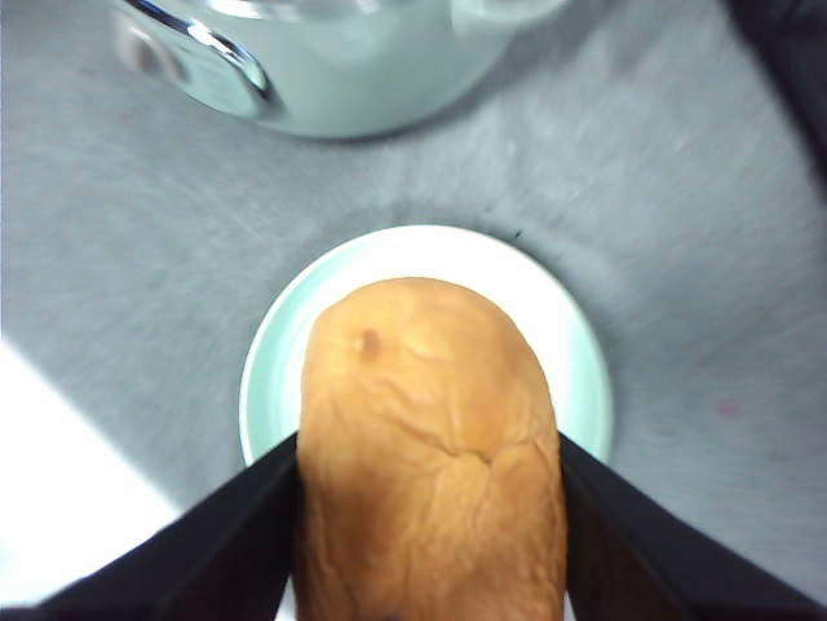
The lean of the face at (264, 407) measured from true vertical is 38°.
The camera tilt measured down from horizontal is 81°.
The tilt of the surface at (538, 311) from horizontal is 32°.
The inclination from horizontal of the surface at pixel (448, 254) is 36°.
